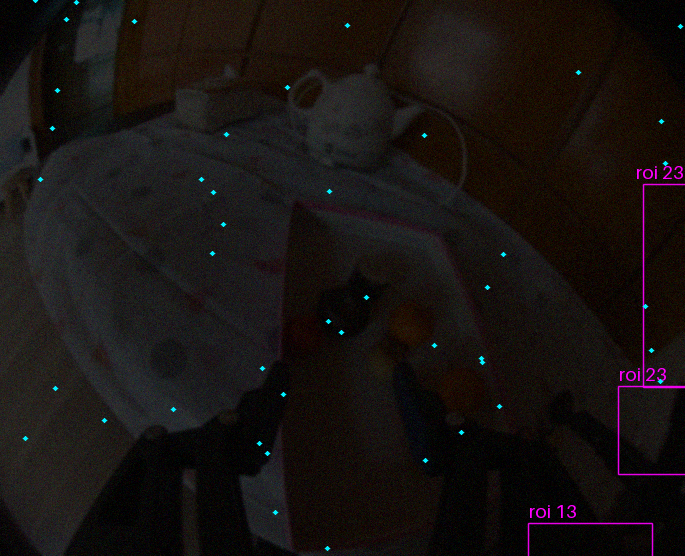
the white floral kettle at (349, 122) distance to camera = 34.1 cm
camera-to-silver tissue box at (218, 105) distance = 35.5 cm
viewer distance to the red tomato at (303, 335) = 17.4 cm
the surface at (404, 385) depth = 10.0 cm
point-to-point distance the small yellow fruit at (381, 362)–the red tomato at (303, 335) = 5.8 cm
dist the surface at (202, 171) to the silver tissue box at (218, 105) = 19.9 cm
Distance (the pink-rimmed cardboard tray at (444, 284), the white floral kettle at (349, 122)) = 28.1 cm
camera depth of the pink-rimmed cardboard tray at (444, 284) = 29.0 cm
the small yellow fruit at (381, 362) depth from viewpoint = 18.2 cm
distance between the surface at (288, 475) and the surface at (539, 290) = 48.2 cm
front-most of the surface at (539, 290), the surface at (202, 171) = The surface at (202, 171)
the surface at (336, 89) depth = 32.4 cm
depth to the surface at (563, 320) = 37.5 cm
